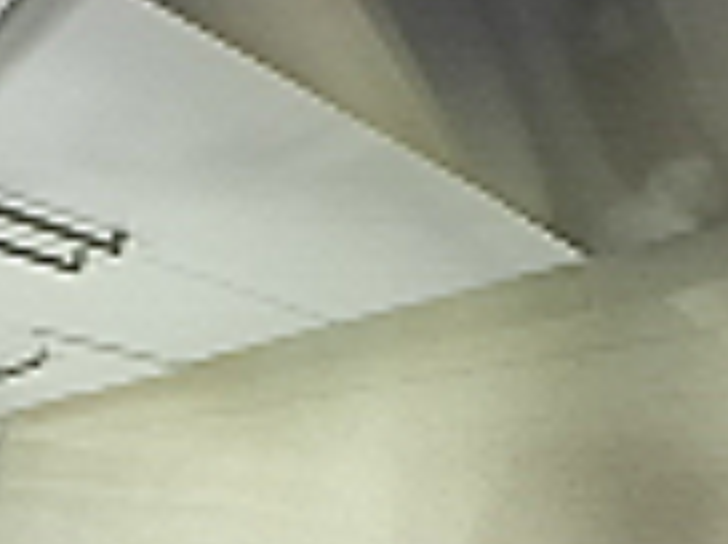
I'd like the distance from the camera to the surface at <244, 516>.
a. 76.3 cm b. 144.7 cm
b
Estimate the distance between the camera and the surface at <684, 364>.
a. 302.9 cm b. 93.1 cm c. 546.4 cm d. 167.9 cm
b
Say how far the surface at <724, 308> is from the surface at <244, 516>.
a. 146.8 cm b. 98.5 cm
b
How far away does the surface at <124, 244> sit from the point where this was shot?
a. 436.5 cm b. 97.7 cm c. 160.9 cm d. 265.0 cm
b
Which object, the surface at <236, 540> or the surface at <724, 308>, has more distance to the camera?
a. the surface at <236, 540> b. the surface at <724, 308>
a
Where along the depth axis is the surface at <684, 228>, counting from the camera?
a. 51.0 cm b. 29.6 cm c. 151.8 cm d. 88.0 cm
d
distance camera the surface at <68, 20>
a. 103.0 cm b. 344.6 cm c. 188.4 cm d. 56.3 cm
d
